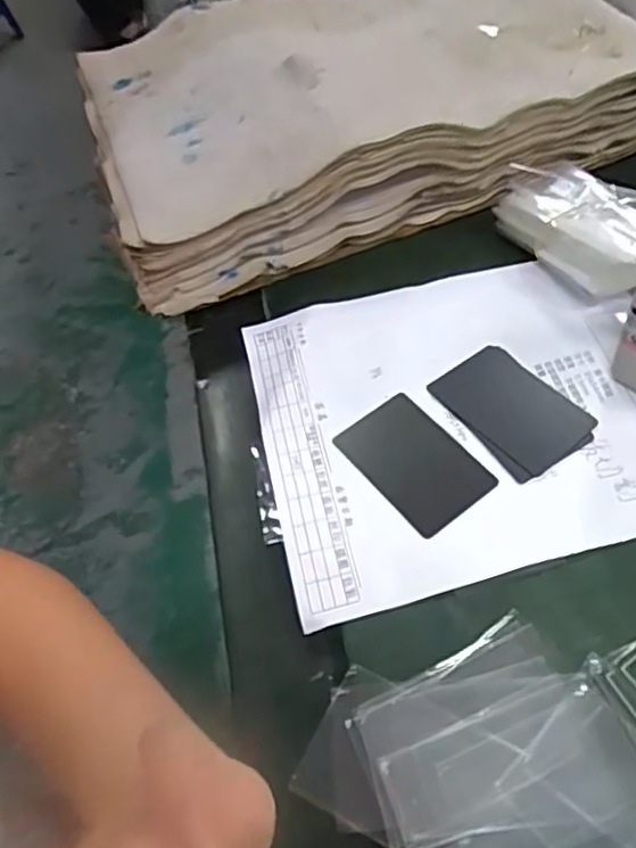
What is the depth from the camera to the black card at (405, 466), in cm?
40.3
